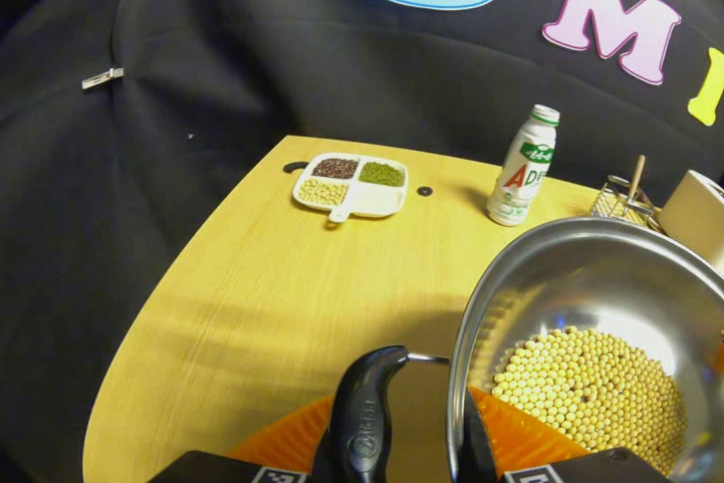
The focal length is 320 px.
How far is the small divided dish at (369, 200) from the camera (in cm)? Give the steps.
Physical span ≈ 16.4 cm
Opposite edges: (296, 184), (406, 192)
Apparent span = √((406 − 296)² + (192 − 184)²) = 110 px
Distance from the camera = focal length × physical span / apparent span = 320 × 16.4 / 110 = 47.7 cm
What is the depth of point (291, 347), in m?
0.267
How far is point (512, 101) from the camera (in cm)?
61.5
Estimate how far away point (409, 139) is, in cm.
67.1
